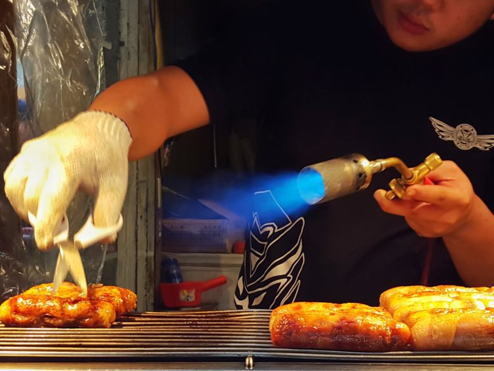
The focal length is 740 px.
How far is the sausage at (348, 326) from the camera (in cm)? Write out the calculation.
Edges: (268, 326), (410, 331)
Real size ≈ 14.0 cm
Size in pixels = √((410 − 268)² + (331 − 326)²) = 142 px
Depth = focal length × real size / size in pixels = 740 × 14.0 / 142 = 73.0 cm
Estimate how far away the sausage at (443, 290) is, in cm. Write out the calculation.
Edges: (379, 306), (489, 287)
Real size ≈ 13.0 cm
Size in pixels = √((489 − 379)² + (306 − 287)²) = 112 px
Depth = focal length × real size / size in pixels = 740 × 13.0 / 112 = 85.9 cm
